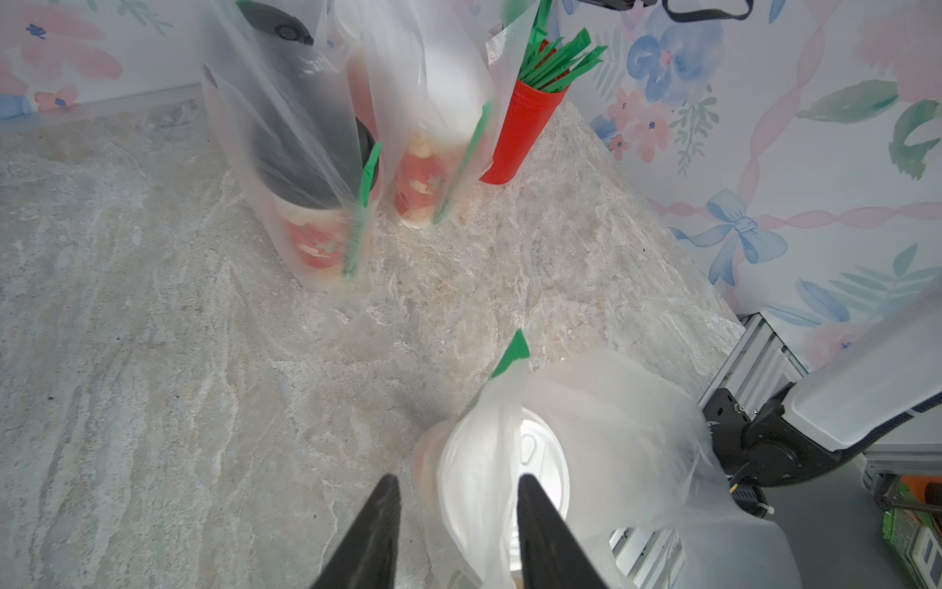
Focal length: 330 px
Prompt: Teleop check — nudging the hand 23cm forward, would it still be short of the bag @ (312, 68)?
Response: nope

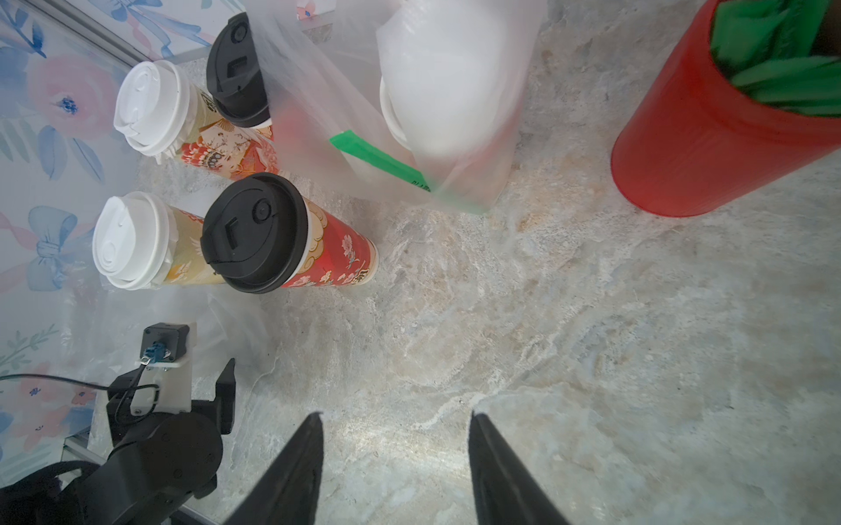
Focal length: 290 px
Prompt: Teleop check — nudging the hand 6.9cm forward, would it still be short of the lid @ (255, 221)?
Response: yep

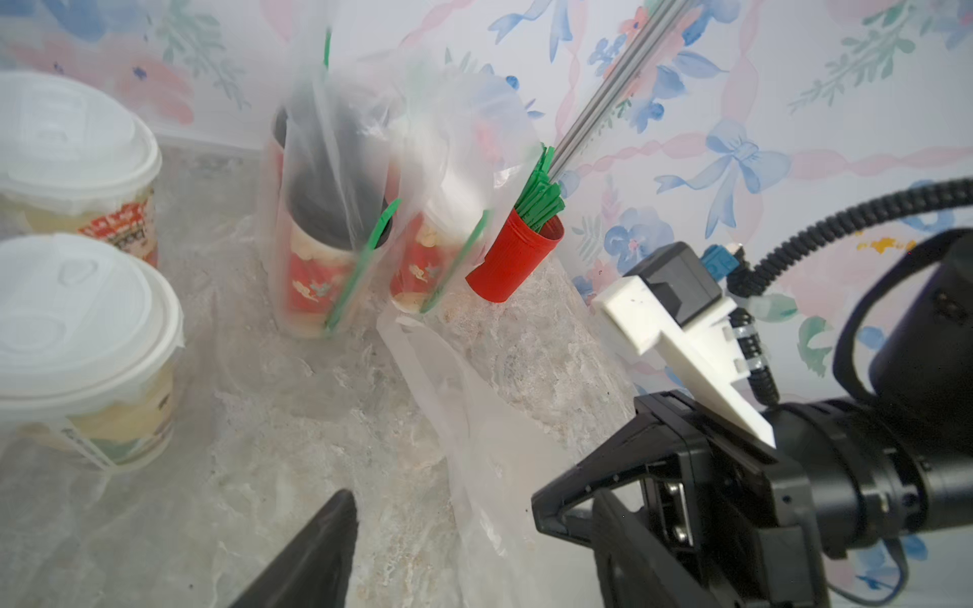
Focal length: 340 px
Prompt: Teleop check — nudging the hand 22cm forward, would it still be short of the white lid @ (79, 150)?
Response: nope

